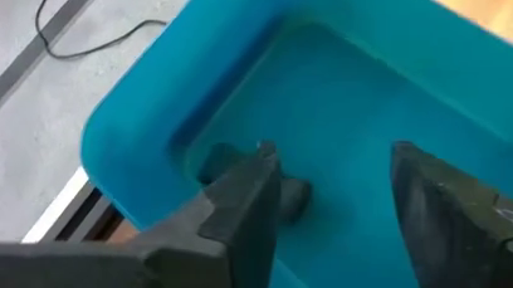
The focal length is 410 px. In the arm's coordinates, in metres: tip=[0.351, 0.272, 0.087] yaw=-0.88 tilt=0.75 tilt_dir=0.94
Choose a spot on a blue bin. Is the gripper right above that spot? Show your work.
Blue bin: pixel (308, 71)
Spot straight below the gripper: (365, 195)
Offset right in the image ≈ -0.024 m
Offset up in the image ≈ 0.062 m
Image right, in the arm's axes = (cos(yaw), sin(yaw)) = (cos(-0.88), sin(-0.88)) = (0.637, -0.771)
Image up, in the arm's axes = (-sin(yaw), cos(yaw)) = (0.771, 0.637)
Move = offset right × image right + offset up × image up = -0.024 × (0.637, -0.771) + 0.062 × (0.771, 0.637) = (0.033, 0.058) m
New position = tip + move = (0.351, 0.272) + (0.033, 0.058) = (0.384, 0.330) m
Length of the move = √(0.033² + 0.058²) = 0.067 m
Lined up (within 0.02 m)? 0.067 ≥ 0.02, so no
